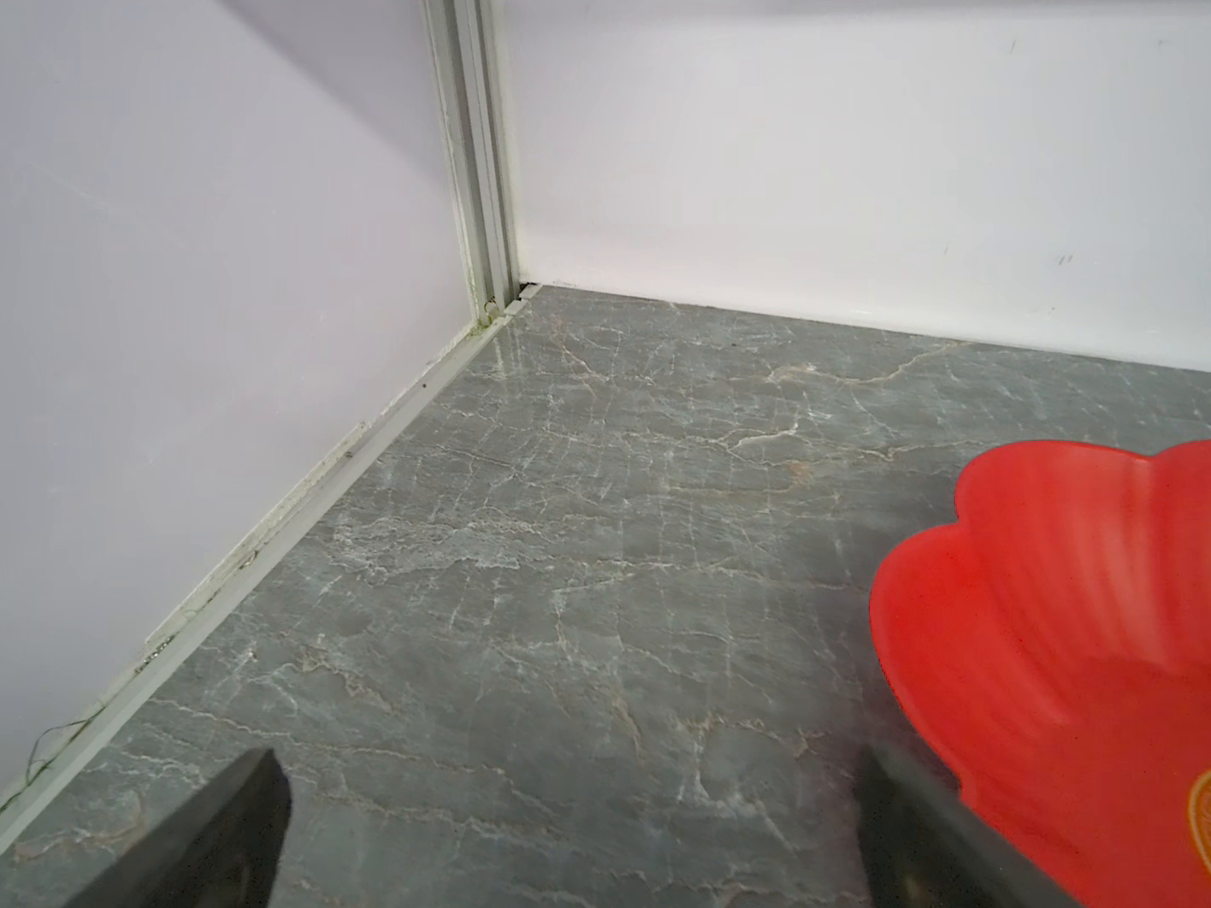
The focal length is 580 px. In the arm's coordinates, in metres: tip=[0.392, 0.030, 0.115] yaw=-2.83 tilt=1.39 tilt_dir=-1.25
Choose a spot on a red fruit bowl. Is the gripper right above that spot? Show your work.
Red fruit bowl: at (1119, 636)
Spot straight below the gripper: below the picture
Error right in the picture ≈ 0.204 m
Error up in the picture ≈ 0.081 m
Picture right, in the arm's axes = (cos(yaw), sin(yaw)) = (cos(-2.83), sin(-2.83)) = (-0.952, -0.307)
Picture up, in the arm's axes = (-sin(yaw), cos(yaw)) = (0.307, -0.952)
Move = error right * picture right + error up * picture up = 0.204 * (-0.952, -0.307) + 0.081 * (0.307, -0.952) = (-0.169, -0.140) m
New position = tip + move = (0.392, 0.030) + (-0.169, -0.140) = (0.223, -0.110) m
Distance to move = sqrt((-0.169)^2 + (-0.140)^2) = 0.219 m
Lined up (within 0.02 m)? 0.219 >= 0.02, so no
